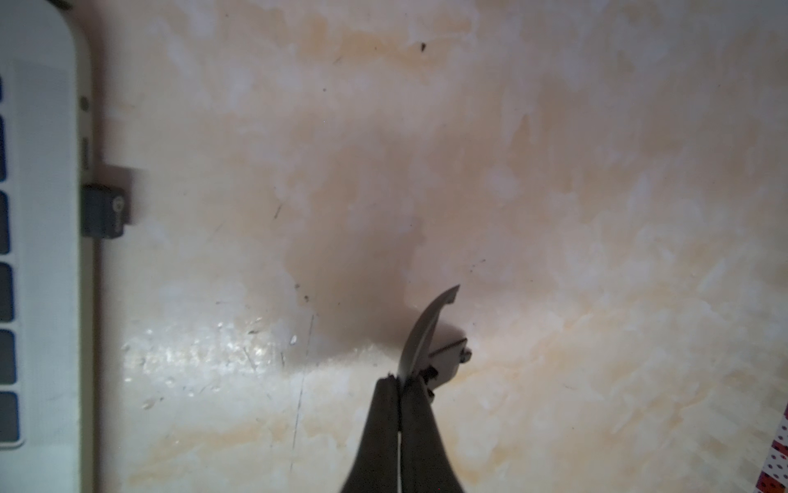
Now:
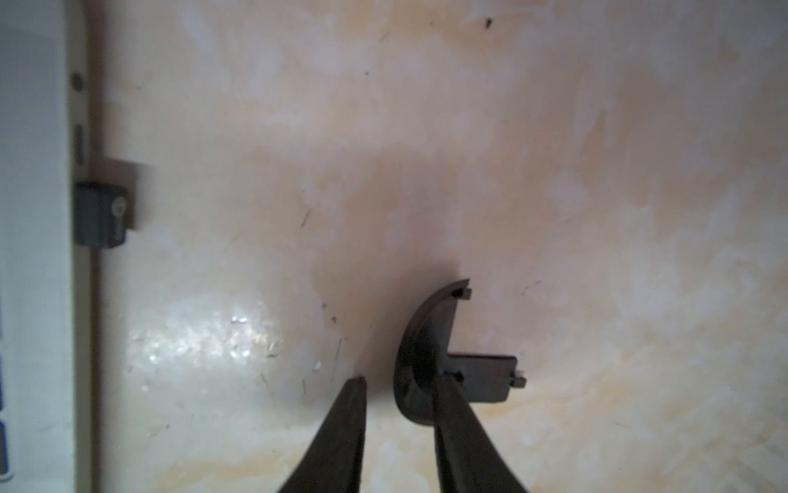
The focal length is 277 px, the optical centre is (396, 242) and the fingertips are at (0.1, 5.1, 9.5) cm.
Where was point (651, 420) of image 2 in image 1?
[596, 382]
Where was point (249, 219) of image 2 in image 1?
[229, 212]
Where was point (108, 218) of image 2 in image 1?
[110, 213]
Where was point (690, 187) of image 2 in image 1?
[607, 176]
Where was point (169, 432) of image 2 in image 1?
[162, 404]
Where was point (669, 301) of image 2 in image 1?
[600, 274]
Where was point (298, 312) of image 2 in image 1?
[274, 293]
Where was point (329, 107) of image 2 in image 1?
[294, 117]
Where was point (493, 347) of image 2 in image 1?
[447, 320]
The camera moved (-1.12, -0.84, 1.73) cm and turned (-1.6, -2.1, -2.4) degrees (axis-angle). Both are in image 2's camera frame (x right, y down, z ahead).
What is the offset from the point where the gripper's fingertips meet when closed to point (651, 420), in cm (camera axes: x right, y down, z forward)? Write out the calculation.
Same point in image 1: (596, 382)
Lens distortion: small
Corrected for the turn = (596, 382) rotated by (1.6, 2.1, 2.4) degrees = (603, 385)
Parallax in x = 603 − 651 = -48 px
Pixels from centre = 603 − 396 = 207 px
Depth = (focal length × move right − pixels from centre × move ahead) ÷ parallax = (277 × (-1.12) − 207 × 1.73) ÷ (-48) = (-310.24 − 358.11) ÷ (-48) = -668.35 ÷ (-48) = 13.9 cm
Right of the camera ≈ 12.8 cm
Down from the camera ≈ 8.4 cm
Offset = (right, down, depth) − fingertips = (12.8, 8.4, 13.9) − (0.1, 5.1, 9.5) = (12.7, 3.3, 4.4) cm
Between the fingers? no
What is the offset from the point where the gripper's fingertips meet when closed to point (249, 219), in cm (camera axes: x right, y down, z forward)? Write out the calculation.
Same point in image 1: (229, 212)
Lens distortion: small, but non-square pixels can throw off triangulation
Depth by eye ≈ 8.2 cm
Right of the camera = (x − centre x) × depth ÷ focal length = (249 − 396) × 8.2 ÷ 277 = -4.4 cm
Down from the camera = (y − centre y) × depth ÷ focal length = (219 − 242) × 8.2 ÷ 277 = -0.7 cm
Offset = (right, down, depth) − fingertips = (-4.4, -0.7, 8.2) − (0.1, 5.1, 9.5) = (-4.5, -5.8, -1.3) cm
Between the fingers? no
